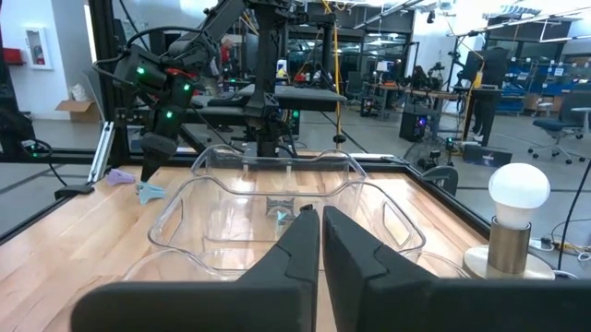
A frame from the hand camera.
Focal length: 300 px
3D dist point (325, 99) to point (42, 206):
0.922 metres
sensor-to-point (282, 152) distance:
0.827 metres
point (325, 99) depth:
1.173 metres
